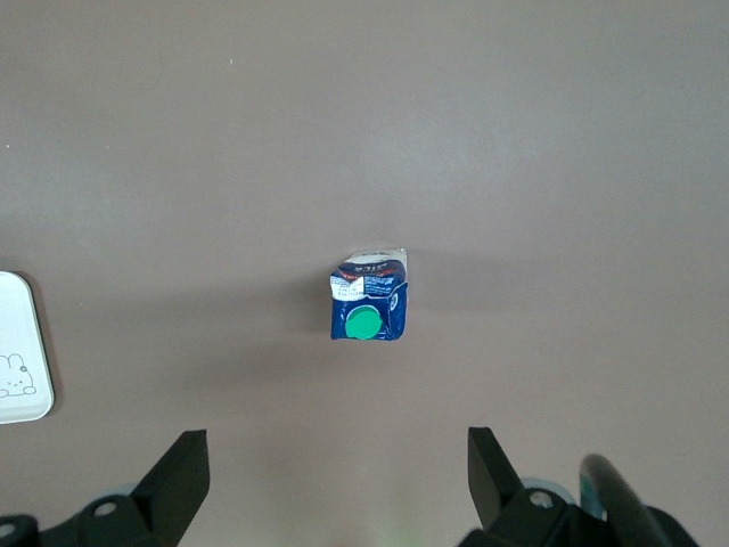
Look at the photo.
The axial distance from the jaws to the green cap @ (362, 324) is 25.5 centimetres.
